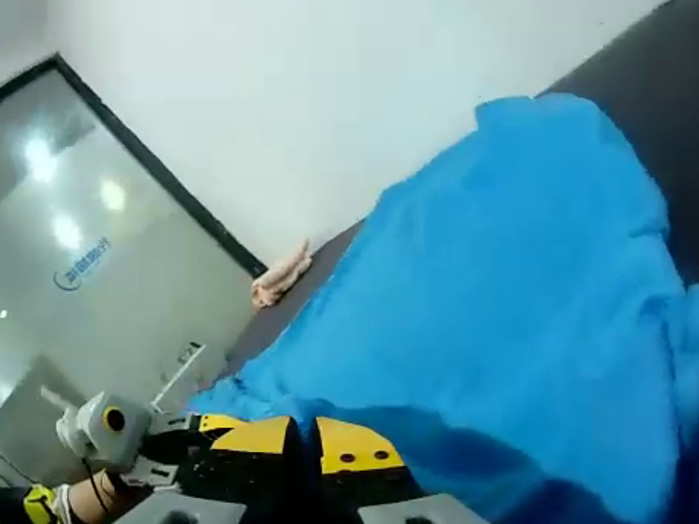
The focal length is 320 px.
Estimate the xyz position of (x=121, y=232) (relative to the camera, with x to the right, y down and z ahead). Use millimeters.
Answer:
(-772, -105, 900)

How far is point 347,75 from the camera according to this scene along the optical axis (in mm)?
538

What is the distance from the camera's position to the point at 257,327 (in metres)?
0.71

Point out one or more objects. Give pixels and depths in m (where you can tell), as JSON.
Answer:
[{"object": "glass wall", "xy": [51, 254]}, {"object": "pink rag", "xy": [280, 274], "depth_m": 0.766}]

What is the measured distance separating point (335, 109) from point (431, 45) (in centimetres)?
24.4

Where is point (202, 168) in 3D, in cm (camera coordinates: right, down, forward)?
(-46.9, -30.7, 93.6)

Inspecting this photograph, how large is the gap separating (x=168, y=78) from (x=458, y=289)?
94.2 centimetres

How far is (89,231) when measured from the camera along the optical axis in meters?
0.83

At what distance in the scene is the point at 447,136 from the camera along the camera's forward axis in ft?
1.77

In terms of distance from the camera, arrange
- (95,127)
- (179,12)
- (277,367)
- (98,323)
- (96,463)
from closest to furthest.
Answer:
1. (96,463)
2. (277,367)
3. (179,12)
4. (98,323)
5. (95,127)

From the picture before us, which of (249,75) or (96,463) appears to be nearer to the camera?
(96,463)

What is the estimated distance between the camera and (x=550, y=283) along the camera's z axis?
0.15m

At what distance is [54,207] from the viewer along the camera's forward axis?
0.76 meters

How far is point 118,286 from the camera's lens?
0.85 metres

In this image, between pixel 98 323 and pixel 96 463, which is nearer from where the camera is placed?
pixel 96 463

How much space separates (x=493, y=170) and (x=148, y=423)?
45.4 centimetres

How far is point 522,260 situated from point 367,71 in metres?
0.48

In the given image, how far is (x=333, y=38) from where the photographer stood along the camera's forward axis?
0.49 metres
